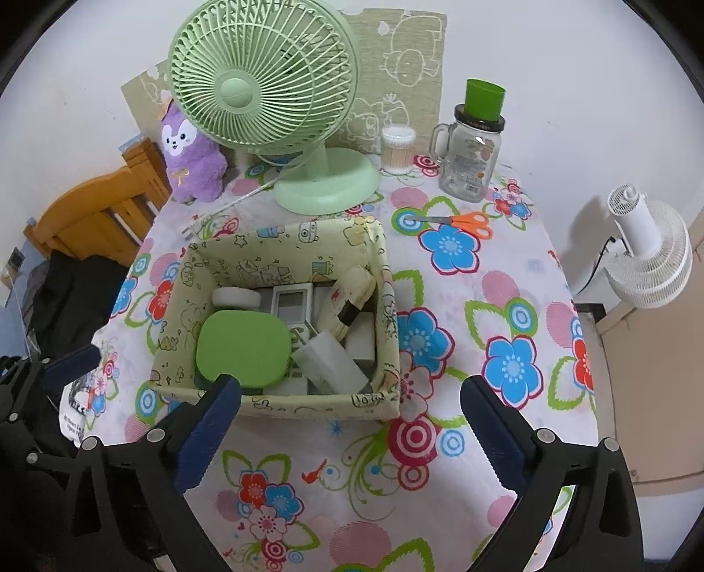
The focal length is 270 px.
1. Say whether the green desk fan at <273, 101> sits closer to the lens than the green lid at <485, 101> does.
yes
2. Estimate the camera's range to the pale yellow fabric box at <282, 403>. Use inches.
6.2 inches
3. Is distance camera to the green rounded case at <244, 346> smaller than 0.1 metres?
no
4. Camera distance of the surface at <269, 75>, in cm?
16.5 centimetres
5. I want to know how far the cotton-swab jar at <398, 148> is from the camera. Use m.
0.368 metres
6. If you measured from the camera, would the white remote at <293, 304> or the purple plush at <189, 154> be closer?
the white remote
